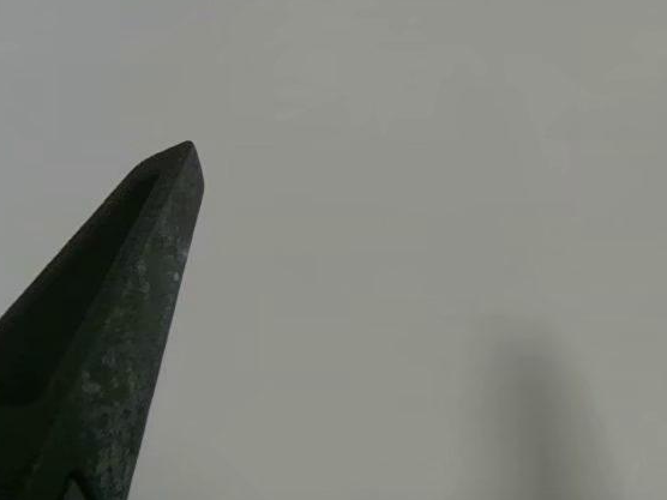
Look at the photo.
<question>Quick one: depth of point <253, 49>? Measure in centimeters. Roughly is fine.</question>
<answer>I'd say 29 cm.</answer>
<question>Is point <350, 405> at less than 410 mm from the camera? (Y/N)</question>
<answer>Y</answer>
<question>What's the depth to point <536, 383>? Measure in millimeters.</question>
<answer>Close to 185 mm.</answer>
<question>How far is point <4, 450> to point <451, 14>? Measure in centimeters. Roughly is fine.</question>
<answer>Estimated: 25 cm.</answer>
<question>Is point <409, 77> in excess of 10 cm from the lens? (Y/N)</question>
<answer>Y</answer>
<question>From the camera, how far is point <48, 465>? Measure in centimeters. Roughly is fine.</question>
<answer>Maybe 7 cm.</answer>
